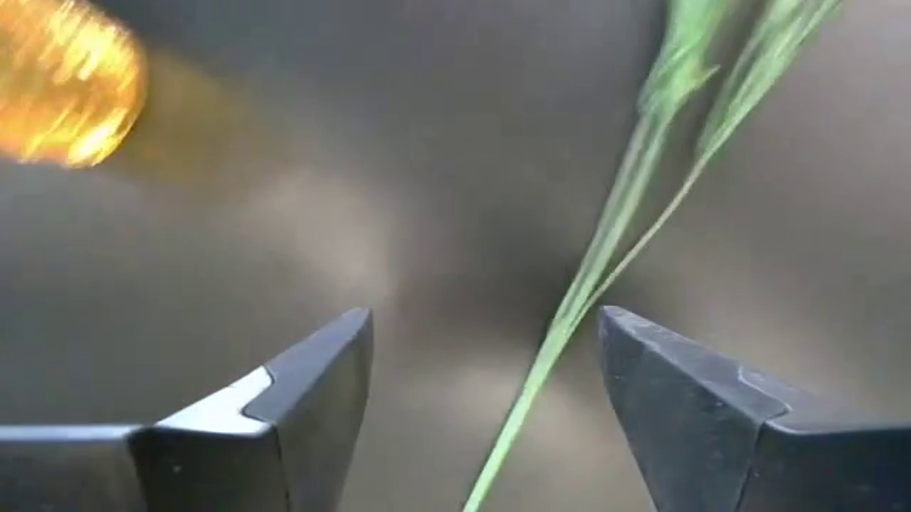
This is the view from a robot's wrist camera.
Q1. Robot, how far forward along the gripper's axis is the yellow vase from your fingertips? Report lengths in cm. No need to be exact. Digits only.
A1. 9

